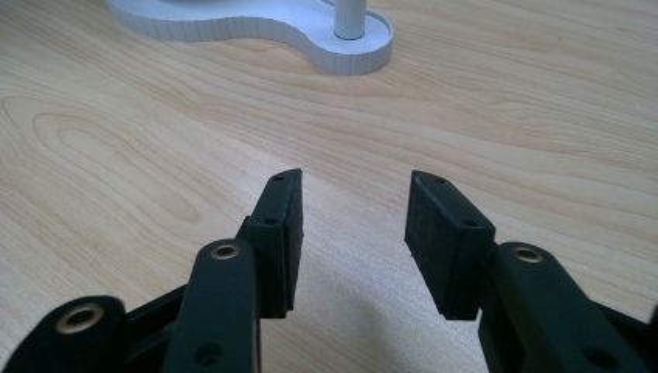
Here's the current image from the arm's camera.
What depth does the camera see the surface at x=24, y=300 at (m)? Looks like 0.127 m.
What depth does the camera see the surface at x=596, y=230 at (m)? Roughly 0.150 m.
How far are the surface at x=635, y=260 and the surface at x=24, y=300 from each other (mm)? roughly 246 mm
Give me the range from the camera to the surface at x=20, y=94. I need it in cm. Estimated at 19.9 cm.
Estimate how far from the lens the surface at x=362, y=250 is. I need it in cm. The camera is 14.2 cm from the surface at x=362, y=250.
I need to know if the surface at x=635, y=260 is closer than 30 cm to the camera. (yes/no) Yes
